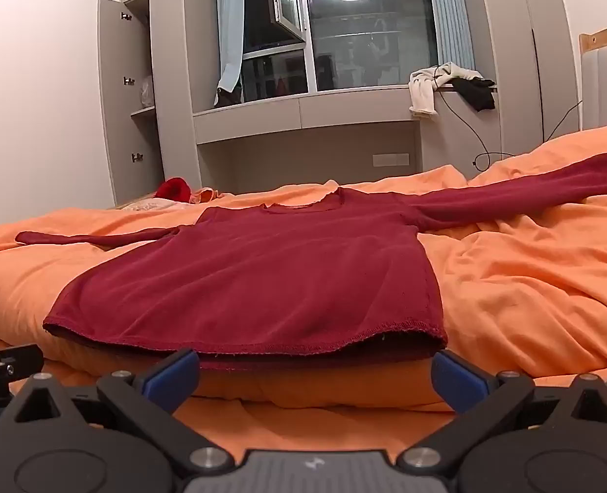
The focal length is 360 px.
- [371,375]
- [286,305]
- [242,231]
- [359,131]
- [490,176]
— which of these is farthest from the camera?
[359,131]

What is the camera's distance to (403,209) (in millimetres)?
531

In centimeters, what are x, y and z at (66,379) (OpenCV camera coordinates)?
(-25.6, 13.8, 31.0)

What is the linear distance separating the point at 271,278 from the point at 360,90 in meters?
1.827

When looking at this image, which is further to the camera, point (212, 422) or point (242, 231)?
point (242, 231)

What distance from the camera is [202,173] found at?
222.4 centimetres

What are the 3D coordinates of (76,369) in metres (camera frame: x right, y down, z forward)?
(-0.243, 0.126, 0.316)

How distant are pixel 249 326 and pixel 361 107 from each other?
1867mm

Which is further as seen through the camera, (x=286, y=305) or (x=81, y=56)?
(x=81, y=56)

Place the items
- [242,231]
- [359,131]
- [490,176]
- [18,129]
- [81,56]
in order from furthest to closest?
[359,131], [81,56], [18,129], [490,176], [242,231]

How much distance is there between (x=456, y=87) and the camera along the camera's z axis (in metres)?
1.725

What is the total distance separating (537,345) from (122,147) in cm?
250.6

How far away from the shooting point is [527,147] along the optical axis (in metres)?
1.715

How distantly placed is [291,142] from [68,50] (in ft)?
5.474

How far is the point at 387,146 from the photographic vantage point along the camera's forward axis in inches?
94.31

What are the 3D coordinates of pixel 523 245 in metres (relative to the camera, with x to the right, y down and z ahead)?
(0.218, -0.003, 0.316)

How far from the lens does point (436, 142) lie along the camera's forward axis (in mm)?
1832

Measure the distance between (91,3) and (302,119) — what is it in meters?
1.683

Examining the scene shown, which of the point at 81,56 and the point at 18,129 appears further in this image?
the point at 81,56

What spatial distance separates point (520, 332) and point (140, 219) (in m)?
0.825

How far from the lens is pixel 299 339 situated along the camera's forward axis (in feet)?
0.759

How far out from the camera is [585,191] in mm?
391

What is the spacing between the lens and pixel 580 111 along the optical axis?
1552 millimetres
